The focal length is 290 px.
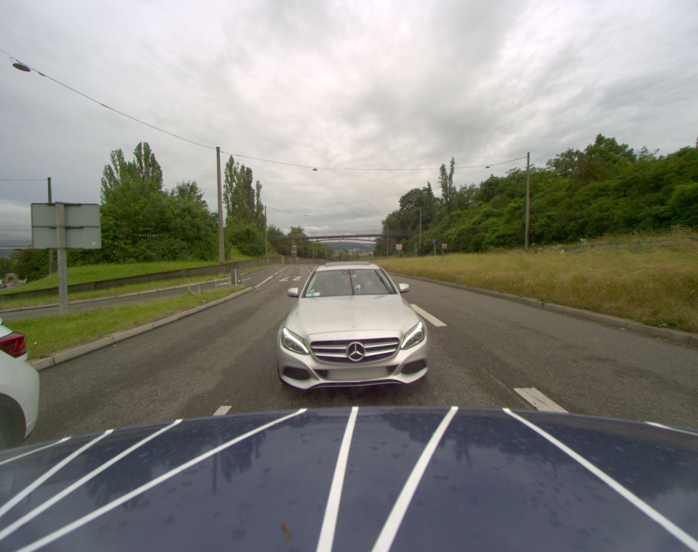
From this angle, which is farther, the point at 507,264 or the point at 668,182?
the point at 668,182

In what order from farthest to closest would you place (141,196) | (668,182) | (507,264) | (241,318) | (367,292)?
1. (141,196)
2. (668,182)
3. (507,264)
4. (241,318)
5. (367,292)

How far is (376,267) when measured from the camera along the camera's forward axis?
3080cm

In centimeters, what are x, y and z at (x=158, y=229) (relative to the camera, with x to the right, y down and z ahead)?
(-1867, -457, 2913)

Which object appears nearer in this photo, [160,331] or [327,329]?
[327,329]

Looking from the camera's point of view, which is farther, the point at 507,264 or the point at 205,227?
the point at 205,227

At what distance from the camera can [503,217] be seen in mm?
46051

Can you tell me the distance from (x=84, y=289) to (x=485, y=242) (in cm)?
4252

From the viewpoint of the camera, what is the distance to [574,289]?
25.0 feet

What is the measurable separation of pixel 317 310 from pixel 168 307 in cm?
845

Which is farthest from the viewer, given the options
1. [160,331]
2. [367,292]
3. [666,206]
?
[666,206]

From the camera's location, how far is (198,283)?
21.7 meters

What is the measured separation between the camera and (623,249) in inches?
360

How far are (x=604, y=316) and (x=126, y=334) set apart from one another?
1053 cm

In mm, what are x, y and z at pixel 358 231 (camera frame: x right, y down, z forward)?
(2529, -11610, 75347)

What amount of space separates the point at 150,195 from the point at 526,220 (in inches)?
1649

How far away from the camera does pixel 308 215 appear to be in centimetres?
5938

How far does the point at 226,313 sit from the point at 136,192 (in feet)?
98.1

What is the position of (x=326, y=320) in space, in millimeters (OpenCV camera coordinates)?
(-279, 557, 3792)

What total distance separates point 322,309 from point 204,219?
1274 inches

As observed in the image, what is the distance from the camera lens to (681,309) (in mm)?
5300

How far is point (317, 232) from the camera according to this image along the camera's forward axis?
79075 millimetres

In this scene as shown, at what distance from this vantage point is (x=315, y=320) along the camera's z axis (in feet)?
12.4
